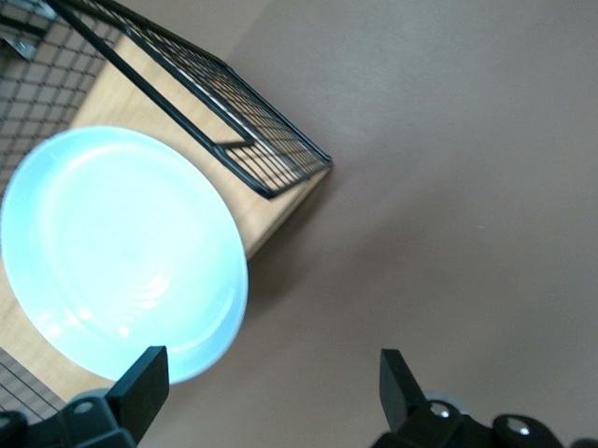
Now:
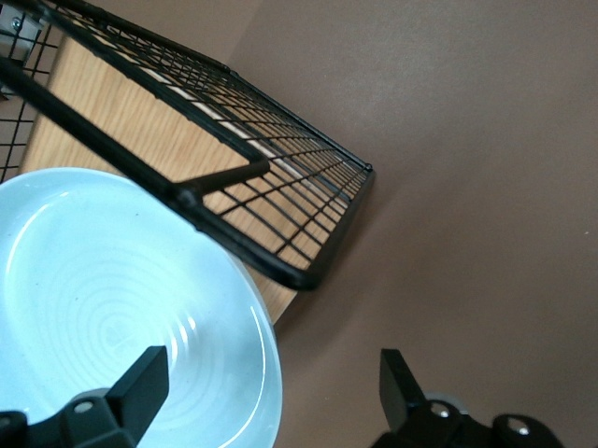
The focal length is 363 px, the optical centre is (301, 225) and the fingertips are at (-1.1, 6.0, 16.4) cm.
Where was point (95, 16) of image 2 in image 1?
[141, 23]
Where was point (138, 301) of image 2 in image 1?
[150, 229]
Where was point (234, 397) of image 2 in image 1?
[214, 296]
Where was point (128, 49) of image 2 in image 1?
[164, 52]
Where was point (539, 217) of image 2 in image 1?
[451, 211]
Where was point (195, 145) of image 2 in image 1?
[206, 123]
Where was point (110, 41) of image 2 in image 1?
[154, 46]
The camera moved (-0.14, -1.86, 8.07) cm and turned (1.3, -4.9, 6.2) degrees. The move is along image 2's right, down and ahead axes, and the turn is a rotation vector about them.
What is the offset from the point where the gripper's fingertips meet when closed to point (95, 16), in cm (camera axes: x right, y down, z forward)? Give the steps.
Match in image 1: (141, 23)
Lens distortion: small
With the camera's turn undone = (141, 23) rotated by (-1.3, 4.9, -6.2) degrees = (159, 56)
Disparity in x = 159 - 95 = 64 px
Pixels from centre = 159 - 301 = -142 px
Depth = (focal length × move right - pixels from centre × move ahead) / disparity = (363 × (-0.14) - (-142) × 8.07) / 64 = (-50.82 - (-1145.94)) / 64 = 1095.12 / 64 = 17.1 cm
Right of the camera ≈ -9.8 cm
Down from the camera ≈ -10.0 cm
Offset = (right, down, depth) - fingertips = (-9.8, -10.0, 17.1) - (-1.1, 6.0, 16.4) = (-8.7, -16.0, 0.7) cm
Between the fingers? no
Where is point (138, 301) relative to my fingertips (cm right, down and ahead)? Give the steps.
Match in image 1: (150, 229)
Lens distortion: small
With the camera's turn undone = (150, 229) rotated by (-1.3, 4.9, -6.2) degrees = (187, 251)
Disparity in y = 251 - 301 = -50 px
Pixels from centre = 251 - 225 = 26 px
Depth = (focal length × move down - pixels from centre × move ahead) / disparity = (363 × (-1.86) - 26 × 8.07) / (-50) = (-675.18 - 209.82) / (-50) = -885 / (-50) = 17.7 cm
Right of the camera = (x - centre x) × depth / focal length = (138 - 301) × 17.7 / 363 = -7.9 cm
Down from the camera = (y - centre y) × depth / focal length = (301 - 225) × 17.7 / 363 = 3.7 cm
Offset = (right, down, depth) - fingertips = (-7.9, 3.7, 17.7) - (-1.1, 6.0, 16.4) = (-6.8, -2.3, 1.3) cm
Between the fingers? no
